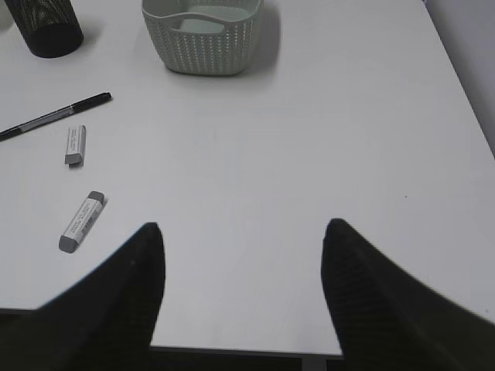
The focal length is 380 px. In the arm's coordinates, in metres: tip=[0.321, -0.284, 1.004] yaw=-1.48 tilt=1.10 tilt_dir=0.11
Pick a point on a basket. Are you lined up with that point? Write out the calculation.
Basket: at (202, 47)
Going straight down, the gripper lands: below the picture
Error right in the picture ≈ -0.052 m
Error up in the picture ≈ 0.367 m
Picture right, in the arm's axes = (cos(yaw), sin(yaw)) = (cos(-1.48), sin(-1.48)) = (0.091, -0.996)
Picture up, in the arm's axes = (-sin(yaw), cos(yaw)) = (0.996, 0.091)
Move = error right × picture right + error up × picture up = -0.052 × (0.091, -0.996) + 0.367 × (0.996, 0.091) = (0.361, 0.085) m
New position = tip + move = (0.321, -0.284) + (0.361, 0.085) = (0.682, -0.199) m
Distance to move = √(0.361² + 0.085²) = 0.371 m
Lined up (within 0.02 m)? 0.371 ≥ 0.02, so no
